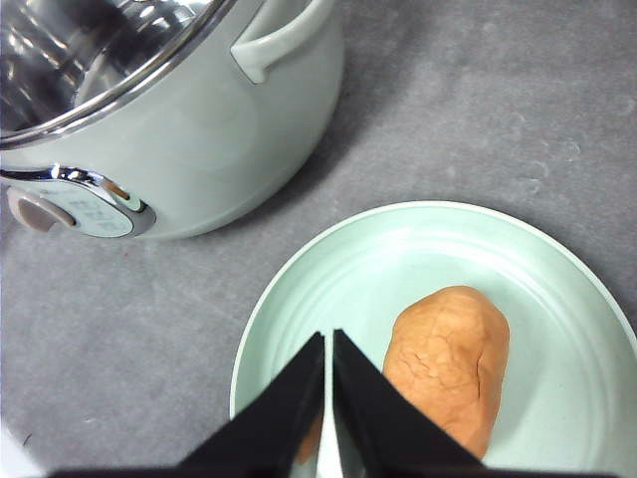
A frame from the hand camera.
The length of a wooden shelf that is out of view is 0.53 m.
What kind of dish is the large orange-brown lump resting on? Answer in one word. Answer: Plate
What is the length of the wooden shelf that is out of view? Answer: The wooden shelf is 0.53 m long.
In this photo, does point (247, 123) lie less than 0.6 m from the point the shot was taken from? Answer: yes
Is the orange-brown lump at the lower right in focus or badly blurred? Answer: In focus
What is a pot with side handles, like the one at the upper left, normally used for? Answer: Cooking food
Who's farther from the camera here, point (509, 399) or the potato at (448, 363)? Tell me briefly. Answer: Point (509, 399) is more distant.
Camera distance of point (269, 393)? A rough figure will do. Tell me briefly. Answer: 0.09 m, roughly.
